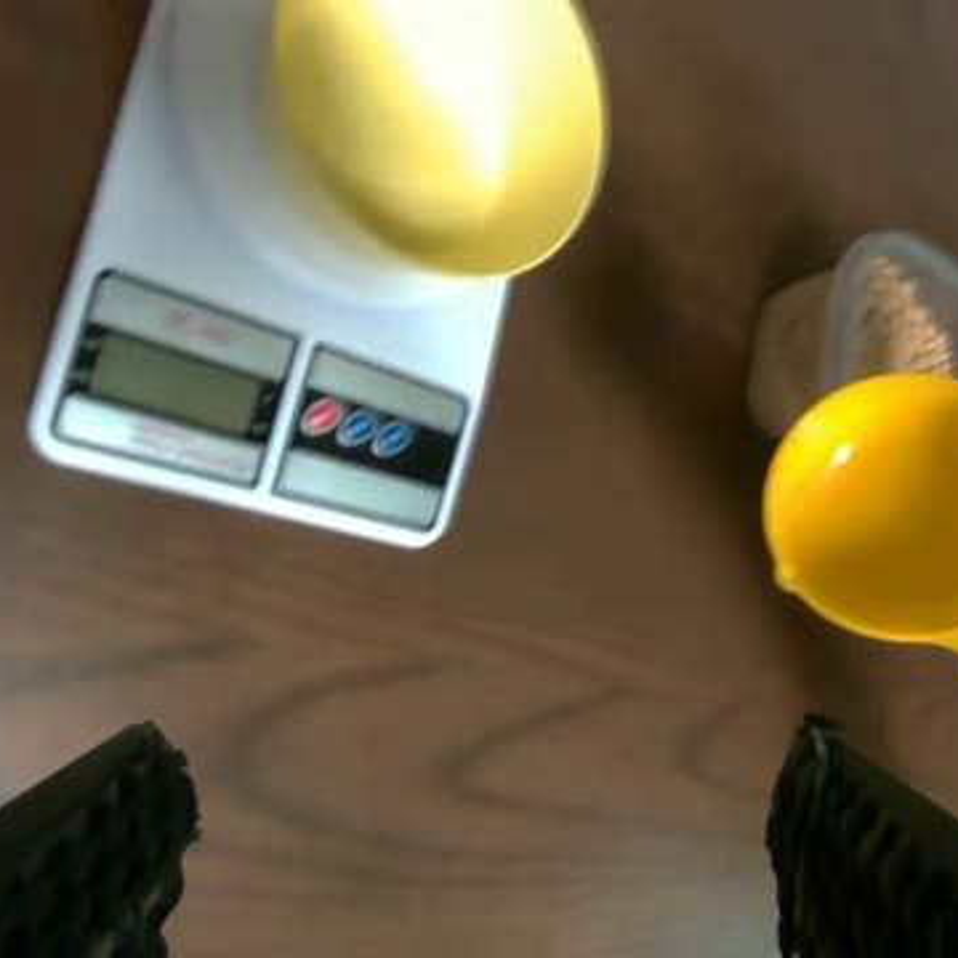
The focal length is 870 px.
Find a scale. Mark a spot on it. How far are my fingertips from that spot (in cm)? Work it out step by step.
Where the fingertips would meet: at (482, 786), depth ≈ 9.5 cm
Scale: at (267, 368), depth ≈ 29.7 cm
Forward = object depth − fingertip depth = 29.7 − 9.5 = 20.2 cm
Right of the fingertips ≈ -7.6 cm
Down from the fingertips ≈ -7.2 cm
Straight-line distance = √(forward² + right² + down²) = √(20.2² + (-7.6)² + (-7.2)²) = 22.8 cm
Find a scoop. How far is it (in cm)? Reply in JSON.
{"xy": [914, 509], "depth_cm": 22.2}
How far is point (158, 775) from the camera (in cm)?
9.1
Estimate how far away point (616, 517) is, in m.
0.414
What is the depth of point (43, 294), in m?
0.276
